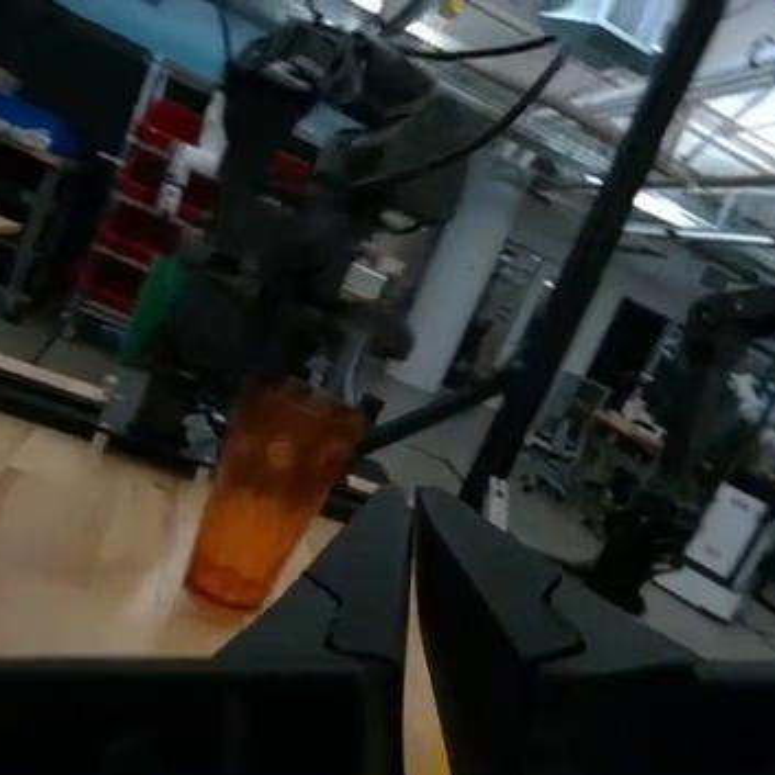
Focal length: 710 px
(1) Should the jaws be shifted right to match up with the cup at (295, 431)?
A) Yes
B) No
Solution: B) No
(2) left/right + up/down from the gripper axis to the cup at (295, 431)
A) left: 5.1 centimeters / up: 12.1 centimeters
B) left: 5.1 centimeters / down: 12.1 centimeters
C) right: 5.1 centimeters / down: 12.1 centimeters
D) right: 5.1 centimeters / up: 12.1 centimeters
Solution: B) left: 5.1 centimeters / down: 12.1 centimeters
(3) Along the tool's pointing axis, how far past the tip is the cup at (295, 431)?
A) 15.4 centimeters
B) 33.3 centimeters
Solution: B) 33.3 centimeters
